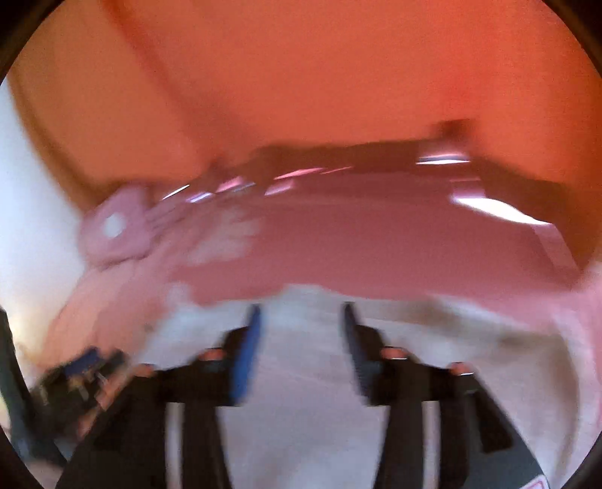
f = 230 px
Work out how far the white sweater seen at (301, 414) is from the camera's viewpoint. 6.6 inches
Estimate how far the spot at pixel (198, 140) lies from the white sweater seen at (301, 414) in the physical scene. 13.5 inches
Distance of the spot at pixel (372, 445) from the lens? 5.3 inches
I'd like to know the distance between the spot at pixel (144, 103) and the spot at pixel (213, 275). 10.3 inches
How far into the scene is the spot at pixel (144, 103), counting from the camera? 7.9 inches
